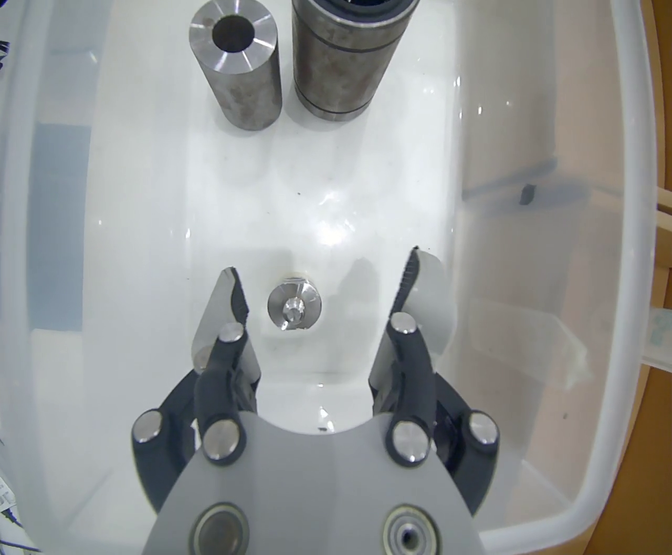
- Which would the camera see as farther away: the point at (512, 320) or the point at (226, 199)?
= point at (226, 199)
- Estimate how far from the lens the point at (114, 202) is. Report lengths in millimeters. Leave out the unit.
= 147
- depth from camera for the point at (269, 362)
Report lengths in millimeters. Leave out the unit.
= 164
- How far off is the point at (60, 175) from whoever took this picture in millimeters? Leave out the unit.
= 143
